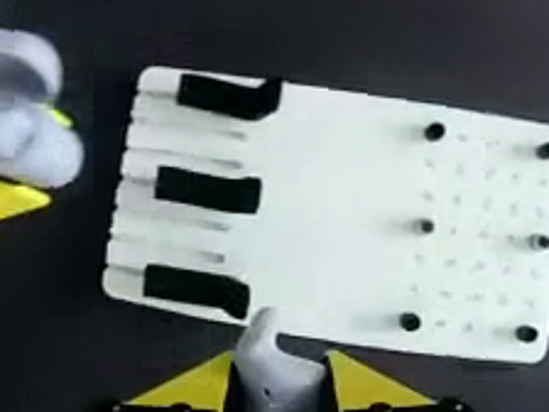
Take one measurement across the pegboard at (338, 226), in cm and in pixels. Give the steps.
True span ≈ 15.8 cm
Edges: (322, 338), (359, 93)
Span in the image = sqrt((359 - 322)^2 + (338 - 93)^2) = 248 px
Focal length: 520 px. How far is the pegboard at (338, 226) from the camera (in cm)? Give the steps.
Depth = focal length * true span / span in the image = 520 * 15.8 / 248 = 33.1 cm
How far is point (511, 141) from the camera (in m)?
0.326
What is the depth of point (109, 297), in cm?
32.5
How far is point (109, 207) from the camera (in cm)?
33.5
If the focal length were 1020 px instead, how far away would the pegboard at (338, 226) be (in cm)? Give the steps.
Depth = focal length * true span / span in the image = 1020 * 15.8 / 248 = 65.0 cm
